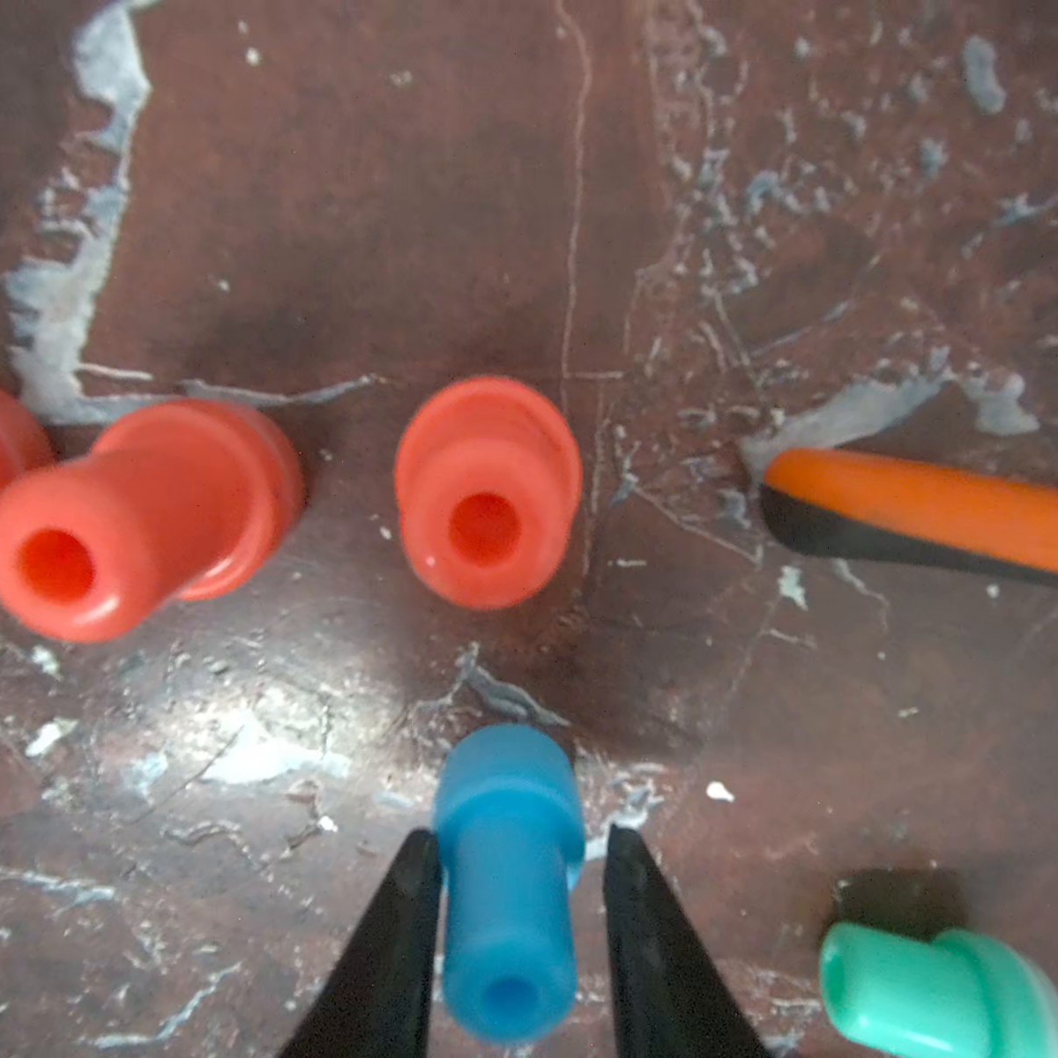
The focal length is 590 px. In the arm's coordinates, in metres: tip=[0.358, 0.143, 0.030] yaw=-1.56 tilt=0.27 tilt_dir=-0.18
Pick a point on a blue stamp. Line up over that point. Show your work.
Blue stamp: pixel (509, 915)
Going straight down, the gripper lands at: (524, 858)
Offset right in the picture ≈ -0.003 m
Offset up in the picture ≈ 0.007 m (measured in the arm's xy plane; from this camera angle, the point appears below the landing spot)
Picture right, in the arm's axes = (cos(yaw), sin(yaw)) = (cos(-1.56), sin(-1.56)) = (0.011, -1.000)
Picture up, in the arm's axes = (-sin(yaw), cos(yaw)) = (1.000, 0.011)
Move = offset right × picture right + offset up × picture up = -0.003 × (0.011, -1.000) + 0.007 × (1.000, 0.011) = (0.007, 0.003) m
Goal = tip + move = (0.358, 0.143) + (0.007, 0.003) = (0.365, 0.146) m
Length of the move = √(0.007² + 0.003²) = 0.008 m
Already lined up (within 0.02 m)? 0.008 < 0.02, so yes
